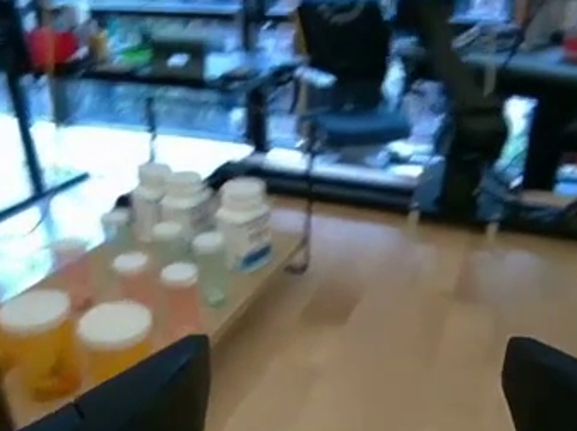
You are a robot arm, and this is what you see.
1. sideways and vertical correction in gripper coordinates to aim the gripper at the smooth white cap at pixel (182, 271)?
left: 0.108 meters, then down: 0.090 meters
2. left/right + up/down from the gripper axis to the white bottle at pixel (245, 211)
left: 0.071 meters, then down: 0.071 meters
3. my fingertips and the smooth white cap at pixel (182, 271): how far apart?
roughly 0.342 meters
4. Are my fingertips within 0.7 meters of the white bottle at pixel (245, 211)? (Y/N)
Y
